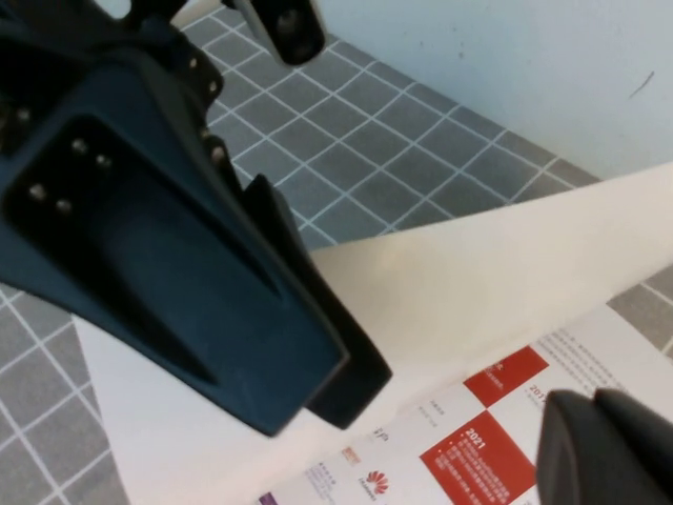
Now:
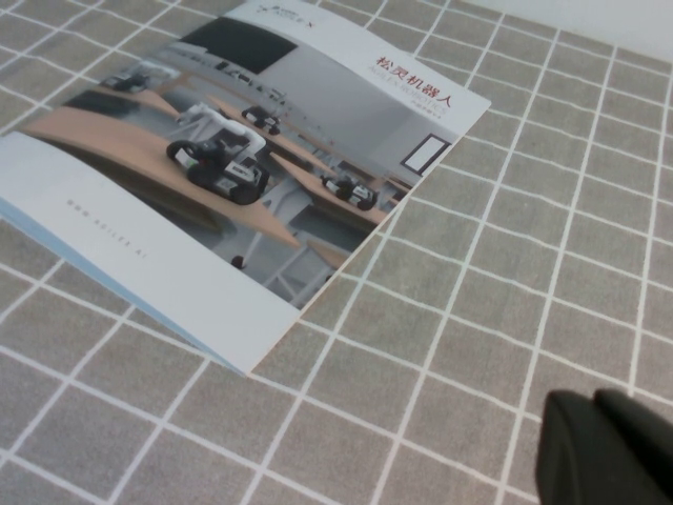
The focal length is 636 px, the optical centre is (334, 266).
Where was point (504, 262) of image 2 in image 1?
out of view
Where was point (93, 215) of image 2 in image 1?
out of view
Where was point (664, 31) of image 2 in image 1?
out of view
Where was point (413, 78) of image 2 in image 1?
out of view
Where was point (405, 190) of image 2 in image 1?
out of view
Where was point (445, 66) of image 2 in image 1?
out of view
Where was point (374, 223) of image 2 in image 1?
out of view
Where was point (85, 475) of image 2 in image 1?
out of view
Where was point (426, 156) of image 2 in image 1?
out of view
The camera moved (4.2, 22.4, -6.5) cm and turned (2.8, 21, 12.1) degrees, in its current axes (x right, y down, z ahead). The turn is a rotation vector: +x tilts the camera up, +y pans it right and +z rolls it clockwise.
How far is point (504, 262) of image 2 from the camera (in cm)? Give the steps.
In image 1: out of view, so can't triangulate
Depth ≈ 35.7 cm
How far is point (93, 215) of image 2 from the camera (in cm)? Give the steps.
In image 1: out of view, so can't triangulate
Depth ≈ 33.5 cm
